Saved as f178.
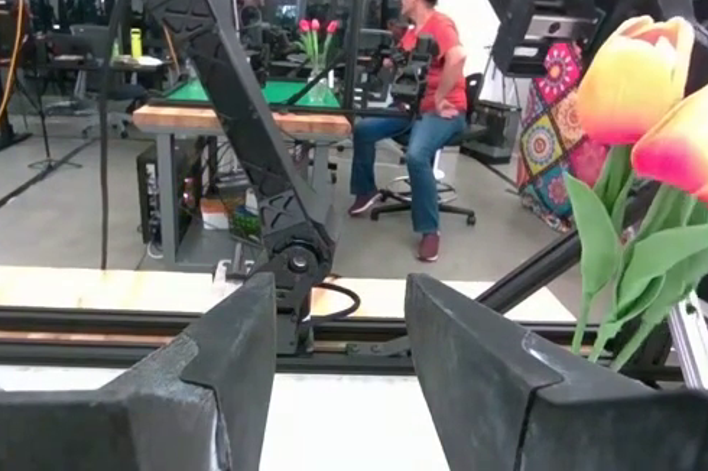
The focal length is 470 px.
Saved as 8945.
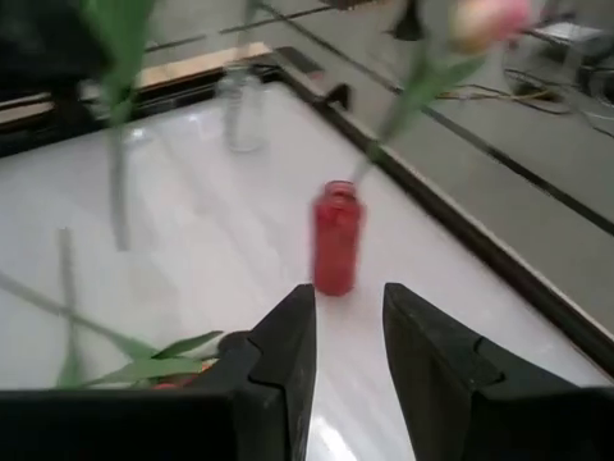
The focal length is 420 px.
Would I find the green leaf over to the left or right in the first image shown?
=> right
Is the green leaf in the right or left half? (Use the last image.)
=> left
